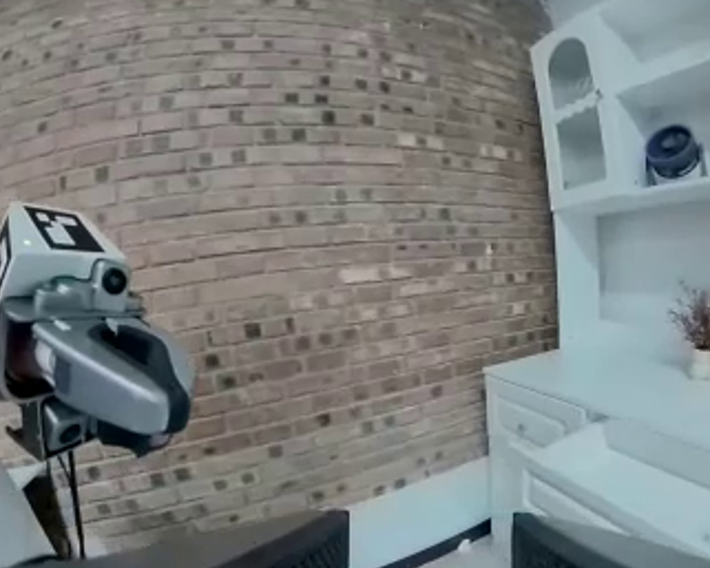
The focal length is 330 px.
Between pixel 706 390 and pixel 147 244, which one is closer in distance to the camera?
pixel 706 390

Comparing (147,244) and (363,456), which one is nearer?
(147,244)

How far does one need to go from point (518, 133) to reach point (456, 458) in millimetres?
1297

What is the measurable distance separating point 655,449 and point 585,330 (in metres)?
0.704

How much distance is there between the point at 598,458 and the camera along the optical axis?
21.20 inches

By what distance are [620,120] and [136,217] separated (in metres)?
1.380

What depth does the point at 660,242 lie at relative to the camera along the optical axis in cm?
86.3

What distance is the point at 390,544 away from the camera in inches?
37.69

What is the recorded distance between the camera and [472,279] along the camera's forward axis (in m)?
1.121

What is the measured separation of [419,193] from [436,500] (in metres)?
1.090

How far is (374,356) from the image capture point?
3.337ft

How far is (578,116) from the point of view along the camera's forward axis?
920mm

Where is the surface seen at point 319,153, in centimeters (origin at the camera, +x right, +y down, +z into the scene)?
(-10.9, -37.9, 99.2)

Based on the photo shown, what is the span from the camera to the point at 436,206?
42.94 inches

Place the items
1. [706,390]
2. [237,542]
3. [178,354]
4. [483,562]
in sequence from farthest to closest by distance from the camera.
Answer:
[483,562], [706,390], [178,354], [237,542]

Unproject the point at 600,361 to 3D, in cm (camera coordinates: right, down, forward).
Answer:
(76.0, 21.7, 83.9)

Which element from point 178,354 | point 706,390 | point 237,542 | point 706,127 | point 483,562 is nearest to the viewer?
point 237,542

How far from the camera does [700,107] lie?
669mm

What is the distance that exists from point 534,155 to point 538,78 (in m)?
0.302

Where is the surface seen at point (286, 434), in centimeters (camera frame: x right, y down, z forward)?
(-21.7, 43.3, 93.4)

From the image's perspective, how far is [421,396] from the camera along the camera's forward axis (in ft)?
3.460

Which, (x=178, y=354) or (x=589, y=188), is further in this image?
(x=589, y=188)

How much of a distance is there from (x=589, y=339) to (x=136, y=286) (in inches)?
59.66
